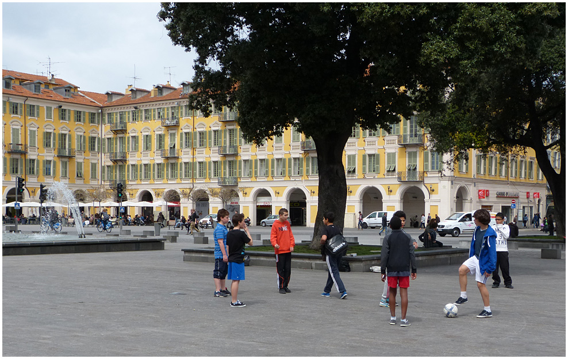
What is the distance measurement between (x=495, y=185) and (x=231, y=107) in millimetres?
47040

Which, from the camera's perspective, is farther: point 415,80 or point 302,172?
point 302,172

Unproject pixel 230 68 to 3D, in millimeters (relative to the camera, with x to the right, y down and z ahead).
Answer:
(-1528, -3180, 21891)

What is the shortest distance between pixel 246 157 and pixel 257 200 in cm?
422

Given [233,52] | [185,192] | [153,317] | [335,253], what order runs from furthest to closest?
[185,192] > [233,52] > [335,253] > [153,317]

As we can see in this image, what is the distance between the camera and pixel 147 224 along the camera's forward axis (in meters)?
70.3

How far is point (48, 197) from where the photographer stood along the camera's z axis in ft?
247

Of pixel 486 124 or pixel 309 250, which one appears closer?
pixel 309 250

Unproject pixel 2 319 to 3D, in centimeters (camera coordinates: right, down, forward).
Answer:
(-379, 187, 1024)

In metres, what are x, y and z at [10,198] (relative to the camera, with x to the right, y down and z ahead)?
(-26.98, 1.90, 75.19)

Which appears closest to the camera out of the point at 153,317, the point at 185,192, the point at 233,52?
the point at 153,317

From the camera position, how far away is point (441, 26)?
17484 mm

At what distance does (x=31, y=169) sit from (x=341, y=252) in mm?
68358

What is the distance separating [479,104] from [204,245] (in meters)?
12.6

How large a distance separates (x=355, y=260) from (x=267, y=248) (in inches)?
174

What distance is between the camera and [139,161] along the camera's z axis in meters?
79.6

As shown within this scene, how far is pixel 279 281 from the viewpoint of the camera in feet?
45.4

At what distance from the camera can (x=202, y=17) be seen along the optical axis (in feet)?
64.9

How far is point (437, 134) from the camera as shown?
33.8m

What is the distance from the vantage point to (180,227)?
6122cm

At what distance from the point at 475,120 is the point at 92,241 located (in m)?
16.2

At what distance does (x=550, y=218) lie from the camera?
4141 cm

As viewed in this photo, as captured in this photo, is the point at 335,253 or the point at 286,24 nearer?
the point at 335,253
